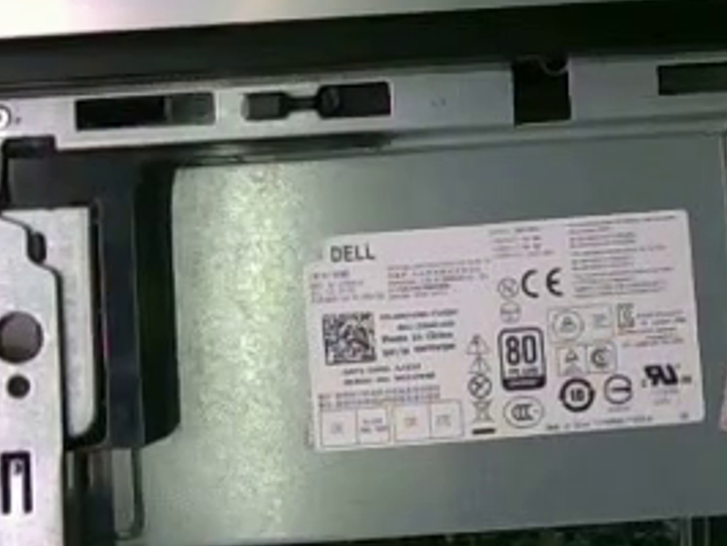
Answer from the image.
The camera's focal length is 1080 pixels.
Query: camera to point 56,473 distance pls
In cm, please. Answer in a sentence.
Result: Point 56,473 lies at roughly 21.3 centimeters from the camera.
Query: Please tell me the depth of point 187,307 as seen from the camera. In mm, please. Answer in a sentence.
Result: The range from the camera to point 187,307 is 223 millimeters.
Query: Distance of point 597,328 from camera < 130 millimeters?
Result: no
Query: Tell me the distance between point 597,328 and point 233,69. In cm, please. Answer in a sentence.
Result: The distance separating point 597,328 and point 233,69 is roughly 8.7 centimeters.
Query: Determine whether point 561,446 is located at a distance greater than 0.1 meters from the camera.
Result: yes
